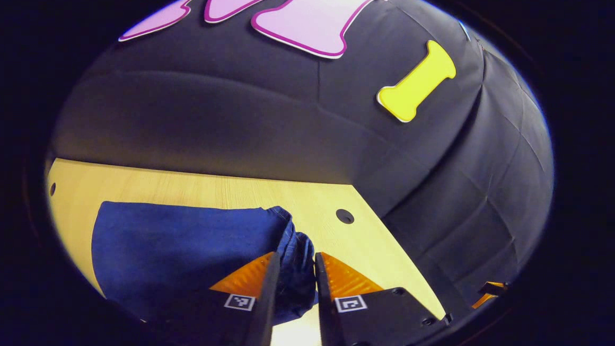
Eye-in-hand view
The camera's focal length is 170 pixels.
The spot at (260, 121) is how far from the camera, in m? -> 0.268 metres.
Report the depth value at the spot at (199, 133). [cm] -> 23.8 centimetres.
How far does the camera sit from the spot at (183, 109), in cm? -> 19.1 centimetres.
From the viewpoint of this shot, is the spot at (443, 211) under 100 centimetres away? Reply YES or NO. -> YES.
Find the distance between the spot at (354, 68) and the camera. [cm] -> 23.3 centimetres.
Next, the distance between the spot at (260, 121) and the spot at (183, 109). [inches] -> 5.3 inches.
